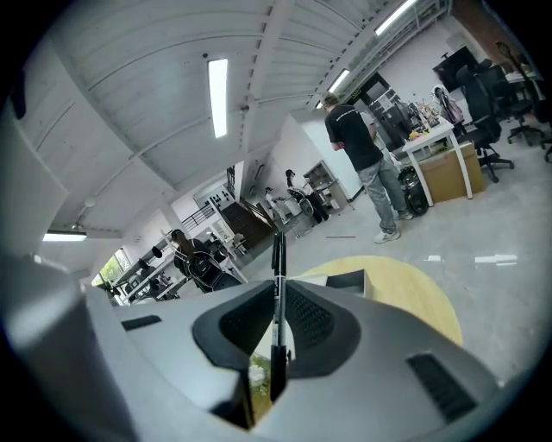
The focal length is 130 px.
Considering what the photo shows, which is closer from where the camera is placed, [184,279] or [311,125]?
[184,279]

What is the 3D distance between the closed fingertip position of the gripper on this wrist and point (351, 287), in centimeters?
31.0

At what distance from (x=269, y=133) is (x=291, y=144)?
73.1 cm

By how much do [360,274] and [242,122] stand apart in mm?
3131

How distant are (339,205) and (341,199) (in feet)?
0.617

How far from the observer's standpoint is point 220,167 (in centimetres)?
303.0

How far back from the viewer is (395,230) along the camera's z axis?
1155 mm

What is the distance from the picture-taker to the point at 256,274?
9.868ft

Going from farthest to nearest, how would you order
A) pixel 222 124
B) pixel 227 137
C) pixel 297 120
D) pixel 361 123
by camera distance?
pixel 297 120
pixel 227 137
pixel 222 124
pixel 361 123

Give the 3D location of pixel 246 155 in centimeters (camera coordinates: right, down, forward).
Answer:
(-92.6, -170.2, 328.9)

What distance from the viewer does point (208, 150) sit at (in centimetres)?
242.8

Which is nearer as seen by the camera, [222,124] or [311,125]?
[222,124]

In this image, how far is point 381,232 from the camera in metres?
1.340

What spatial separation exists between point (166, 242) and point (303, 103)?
459.6 centimetres

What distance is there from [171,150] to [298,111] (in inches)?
126.60

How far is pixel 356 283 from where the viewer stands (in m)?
0.289

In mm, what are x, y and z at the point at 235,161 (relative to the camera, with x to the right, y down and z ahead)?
(-1181, -1521, 3198)

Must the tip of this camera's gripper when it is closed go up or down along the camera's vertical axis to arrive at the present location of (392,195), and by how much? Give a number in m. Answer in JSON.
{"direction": "up", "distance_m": 0.302}

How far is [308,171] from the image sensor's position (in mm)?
3594

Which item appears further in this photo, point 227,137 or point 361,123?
point 227,137

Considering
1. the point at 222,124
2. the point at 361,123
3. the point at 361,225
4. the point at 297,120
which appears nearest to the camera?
the point at 361,123

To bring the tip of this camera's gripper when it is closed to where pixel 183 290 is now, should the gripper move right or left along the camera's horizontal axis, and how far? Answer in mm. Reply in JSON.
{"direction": "left", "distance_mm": 1796}

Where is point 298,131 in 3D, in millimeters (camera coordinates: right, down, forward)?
(500, -2271, 3019)

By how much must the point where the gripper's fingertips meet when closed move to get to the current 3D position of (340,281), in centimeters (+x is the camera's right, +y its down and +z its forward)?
(17.3, 12.4, 20.8)

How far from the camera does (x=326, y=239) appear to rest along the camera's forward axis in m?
2.332

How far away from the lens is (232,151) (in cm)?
309.0

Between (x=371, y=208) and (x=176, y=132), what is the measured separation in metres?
3.573
